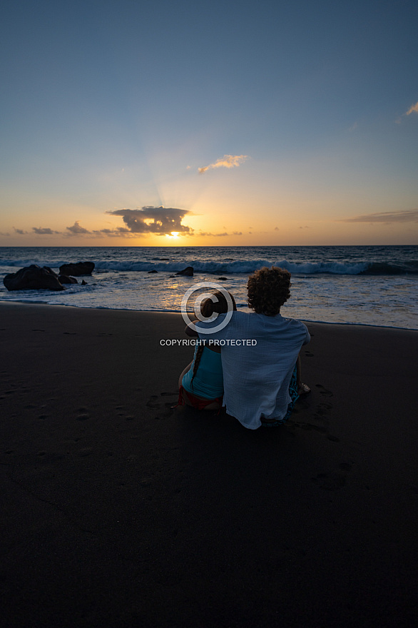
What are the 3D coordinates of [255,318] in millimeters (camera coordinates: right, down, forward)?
(338, 34, 2174)

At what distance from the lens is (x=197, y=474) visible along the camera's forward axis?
6.83ft

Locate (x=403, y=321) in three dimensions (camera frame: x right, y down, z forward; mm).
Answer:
(4259, 164, 6578)

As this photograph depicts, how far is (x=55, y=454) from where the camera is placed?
7.30ft

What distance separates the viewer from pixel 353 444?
2.41 meters

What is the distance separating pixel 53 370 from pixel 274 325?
296 centimetres

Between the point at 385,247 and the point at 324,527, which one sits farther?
the point at 385,247

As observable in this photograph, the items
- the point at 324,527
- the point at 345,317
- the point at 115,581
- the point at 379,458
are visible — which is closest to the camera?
the point at 115,581

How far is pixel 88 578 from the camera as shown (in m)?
1.41

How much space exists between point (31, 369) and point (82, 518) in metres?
2.61

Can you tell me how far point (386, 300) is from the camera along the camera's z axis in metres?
9.54

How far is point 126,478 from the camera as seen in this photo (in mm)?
2027

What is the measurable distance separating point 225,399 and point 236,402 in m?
0.13

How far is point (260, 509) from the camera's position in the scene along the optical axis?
1.81 m

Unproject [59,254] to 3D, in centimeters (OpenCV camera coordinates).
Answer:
(-2845, -1134, 5716)

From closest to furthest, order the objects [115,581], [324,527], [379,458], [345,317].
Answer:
[115,581] < [324,527] < [379,458] < [345,317]

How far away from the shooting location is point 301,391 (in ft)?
10.2

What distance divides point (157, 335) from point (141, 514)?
376cm

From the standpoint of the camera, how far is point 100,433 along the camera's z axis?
2.52 m

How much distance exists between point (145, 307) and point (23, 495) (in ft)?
21.4

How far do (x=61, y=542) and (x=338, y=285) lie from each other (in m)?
14.4

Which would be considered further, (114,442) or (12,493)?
(114,442)

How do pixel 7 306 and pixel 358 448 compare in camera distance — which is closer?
pixel 358 448
